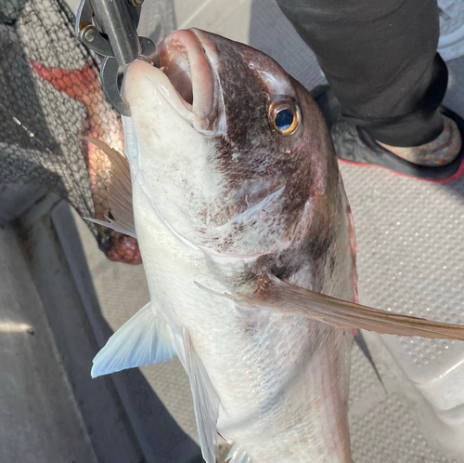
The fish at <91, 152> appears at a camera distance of 0.937 meters.
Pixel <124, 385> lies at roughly 1.025 meters from the camera.
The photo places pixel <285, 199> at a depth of 0.518 meters.
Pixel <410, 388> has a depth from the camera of 0.835 meters.
